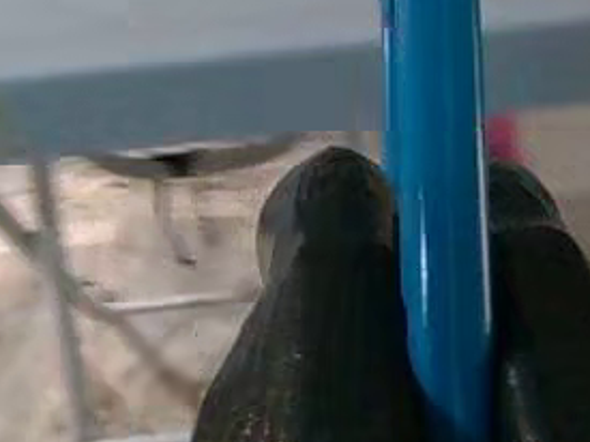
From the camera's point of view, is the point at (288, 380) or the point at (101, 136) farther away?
the point at (101, 136)
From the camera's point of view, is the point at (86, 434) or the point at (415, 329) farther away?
the point at (86, 434)
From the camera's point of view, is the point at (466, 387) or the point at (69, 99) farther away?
the point at (69, 99)
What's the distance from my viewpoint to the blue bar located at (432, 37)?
7.1 cm
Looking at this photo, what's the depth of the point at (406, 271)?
6.7 cm
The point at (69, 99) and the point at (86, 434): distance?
66.8 cm
